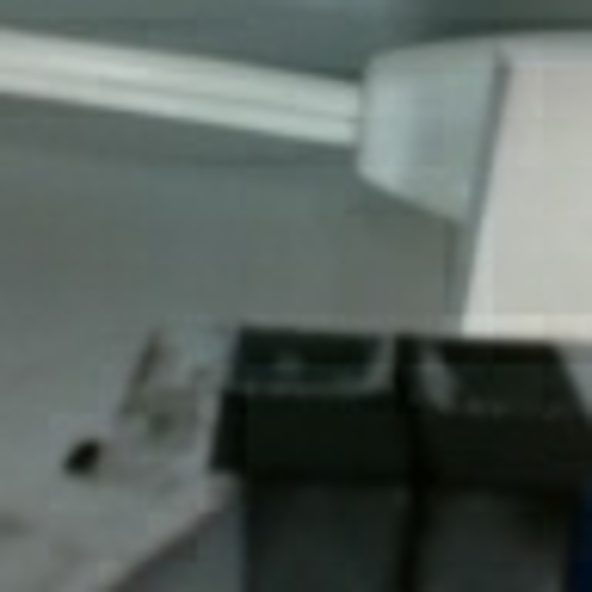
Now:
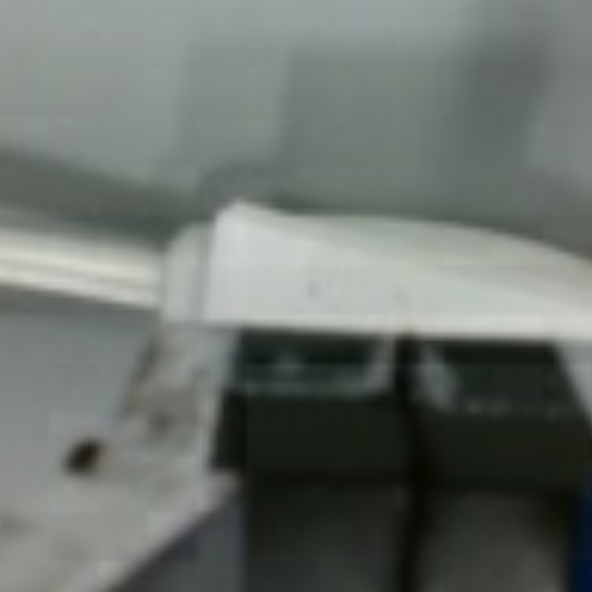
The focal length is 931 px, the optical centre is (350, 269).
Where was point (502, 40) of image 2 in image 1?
out of view
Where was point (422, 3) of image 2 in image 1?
out of view
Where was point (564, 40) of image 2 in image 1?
out of view
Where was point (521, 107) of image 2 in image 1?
out of view
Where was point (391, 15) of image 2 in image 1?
out of view
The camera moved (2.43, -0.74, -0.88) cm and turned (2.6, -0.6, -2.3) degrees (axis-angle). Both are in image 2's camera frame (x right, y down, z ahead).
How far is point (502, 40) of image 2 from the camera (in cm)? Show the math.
Same point in image 1: out of view, so can't triangulate
Depth by eye ≈ 10.7 cm
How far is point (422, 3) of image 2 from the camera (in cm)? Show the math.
Same point in image 1: out of view, so can't triangulate
Depth by eye ≈ 10.6 cm
